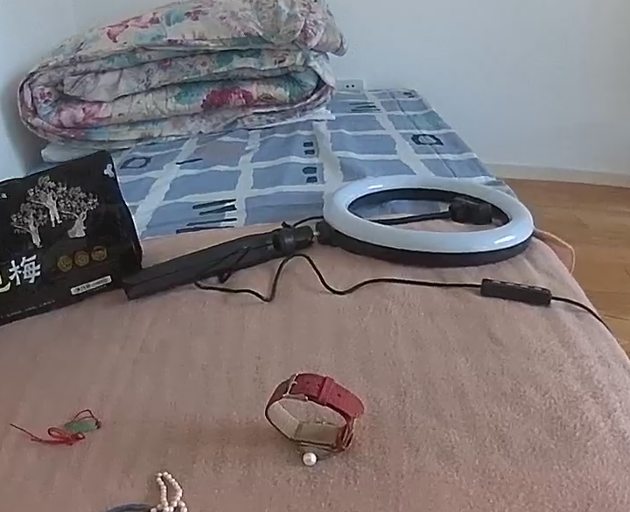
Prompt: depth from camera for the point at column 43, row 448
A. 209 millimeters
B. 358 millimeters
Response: B

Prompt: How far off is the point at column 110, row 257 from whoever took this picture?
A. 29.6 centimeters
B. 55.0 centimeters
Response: B

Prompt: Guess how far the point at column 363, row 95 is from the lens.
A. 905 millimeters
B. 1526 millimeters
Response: B

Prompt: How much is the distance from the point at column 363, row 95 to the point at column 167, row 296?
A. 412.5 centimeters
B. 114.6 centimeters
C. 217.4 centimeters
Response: B

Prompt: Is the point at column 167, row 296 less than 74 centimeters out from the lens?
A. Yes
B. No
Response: A

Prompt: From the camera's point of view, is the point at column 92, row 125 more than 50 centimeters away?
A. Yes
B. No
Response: A

